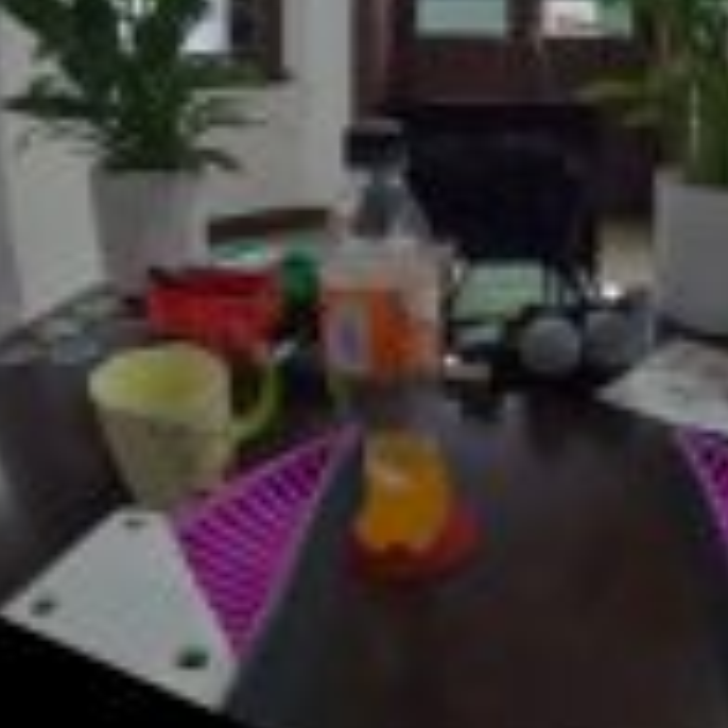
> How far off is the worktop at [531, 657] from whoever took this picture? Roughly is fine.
0.30 metres
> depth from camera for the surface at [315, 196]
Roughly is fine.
3.68 metres
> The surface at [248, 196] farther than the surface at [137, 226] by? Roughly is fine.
2.81 metres
